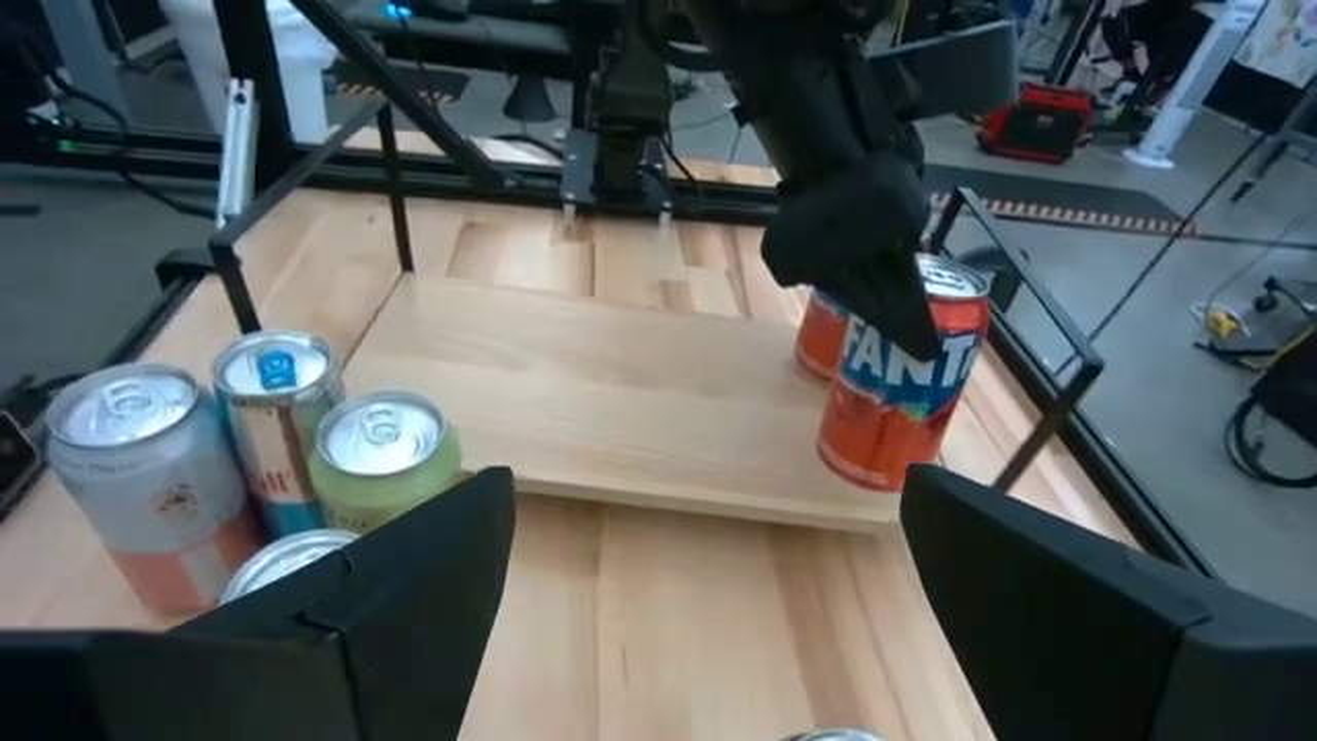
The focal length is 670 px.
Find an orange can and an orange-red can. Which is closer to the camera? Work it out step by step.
Orange can: at (820, 332), depth ≈ 46.9 cm
Orange-red can: at (894, 394), depth ≈ 33.3 cm
Compare the depths: 33.3 < 46.9
Closer: orange-red can
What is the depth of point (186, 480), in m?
0.29
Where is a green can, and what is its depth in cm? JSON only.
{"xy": [385, 462], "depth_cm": 28.7}
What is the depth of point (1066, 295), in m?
2.47
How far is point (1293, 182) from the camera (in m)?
3.77
